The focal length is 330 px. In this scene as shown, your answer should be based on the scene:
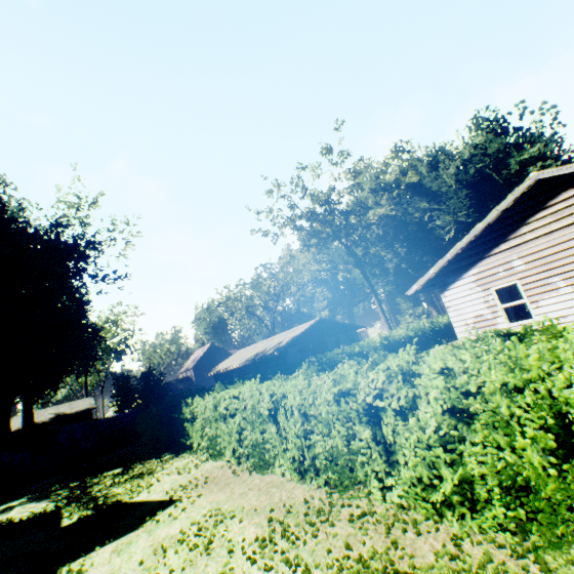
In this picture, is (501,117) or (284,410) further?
(501,117)

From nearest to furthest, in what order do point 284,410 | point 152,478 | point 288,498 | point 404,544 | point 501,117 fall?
point 404,544 < point 288,498 < point 284,410 < point 152,478 < point 501,117

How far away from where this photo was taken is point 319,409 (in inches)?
281

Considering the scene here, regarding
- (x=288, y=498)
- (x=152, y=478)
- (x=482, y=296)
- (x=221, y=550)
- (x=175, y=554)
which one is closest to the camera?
(x=221, y=550)

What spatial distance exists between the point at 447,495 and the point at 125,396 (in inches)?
2075

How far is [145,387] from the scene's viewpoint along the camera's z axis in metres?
26.3

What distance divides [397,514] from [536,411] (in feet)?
9.52

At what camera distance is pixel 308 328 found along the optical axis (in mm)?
33861

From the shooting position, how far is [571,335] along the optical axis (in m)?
3.64

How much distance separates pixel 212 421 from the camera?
46.4ft

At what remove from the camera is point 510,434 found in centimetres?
414

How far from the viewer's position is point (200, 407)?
13.3m

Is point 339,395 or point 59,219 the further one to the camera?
point 59,219

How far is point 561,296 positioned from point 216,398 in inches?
497

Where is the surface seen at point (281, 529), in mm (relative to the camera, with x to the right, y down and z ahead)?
(-97, 4268, 5973)

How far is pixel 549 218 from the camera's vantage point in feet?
36.8

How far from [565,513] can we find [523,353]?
1.78m

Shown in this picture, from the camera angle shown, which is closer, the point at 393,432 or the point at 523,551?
the point at 523,551

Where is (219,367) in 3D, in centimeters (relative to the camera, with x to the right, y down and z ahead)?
(-922, 1101, 4563)

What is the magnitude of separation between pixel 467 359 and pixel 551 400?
1.14 m

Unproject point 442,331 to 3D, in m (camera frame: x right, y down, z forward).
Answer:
(16.01, 4.55, 33.99)

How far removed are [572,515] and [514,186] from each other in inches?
2915

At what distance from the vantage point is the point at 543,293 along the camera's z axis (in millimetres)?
11664
